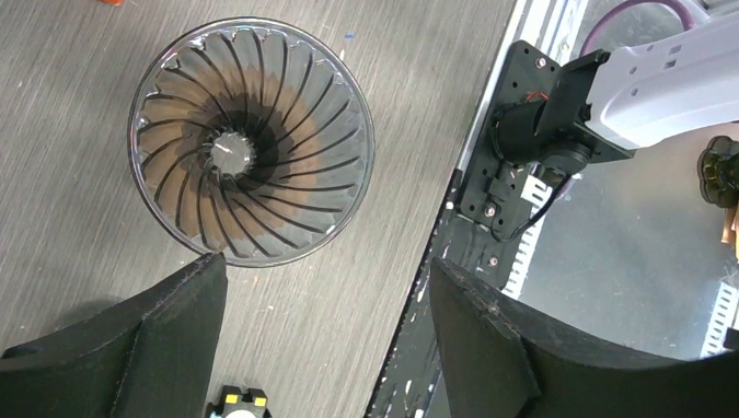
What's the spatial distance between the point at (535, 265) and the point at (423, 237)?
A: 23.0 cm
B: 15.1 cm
B
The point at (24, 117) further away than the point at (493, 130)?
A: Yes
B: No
B
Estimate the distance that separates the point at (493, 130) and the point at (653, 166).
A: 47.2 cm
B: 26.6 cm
B
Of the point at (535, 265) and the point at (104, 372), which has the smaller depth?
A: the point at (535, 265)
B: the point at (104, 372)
B
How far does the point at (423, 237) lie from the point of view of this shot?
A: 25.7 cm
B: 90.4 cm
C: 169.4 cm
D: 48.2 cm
D
